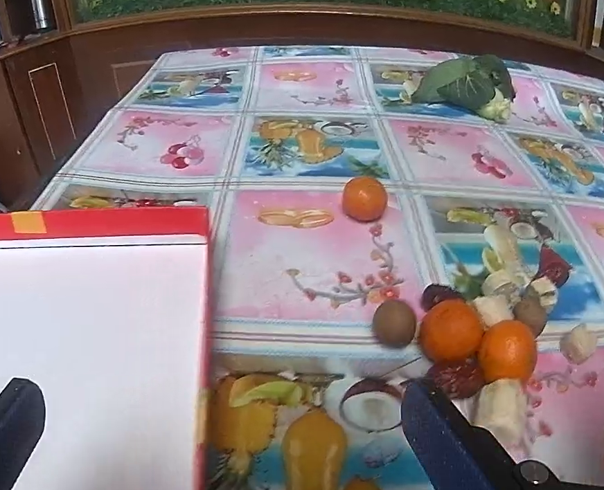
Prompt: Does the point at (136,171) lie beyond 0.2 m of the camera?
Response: yes

